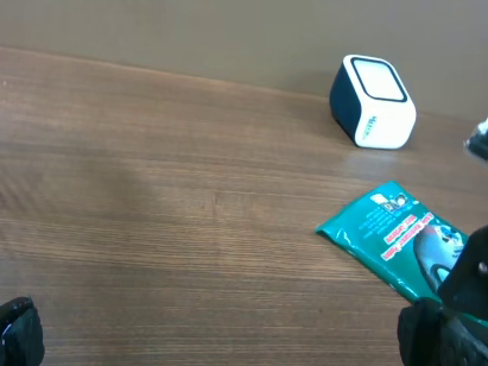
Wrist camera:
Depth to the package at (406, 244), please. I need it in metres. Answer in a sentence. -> I'd estimate 0.372 meters.
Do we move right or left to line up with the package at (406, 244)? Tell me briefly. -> My answer: right.
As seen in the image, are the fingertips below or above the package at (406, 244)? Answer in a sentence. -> In the image, the fingertips are below the package at (406, 244).
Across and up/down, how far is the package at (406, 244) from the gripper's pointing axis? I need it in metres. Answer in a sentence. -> Move 0.174 meters right and 0.146 meters down.
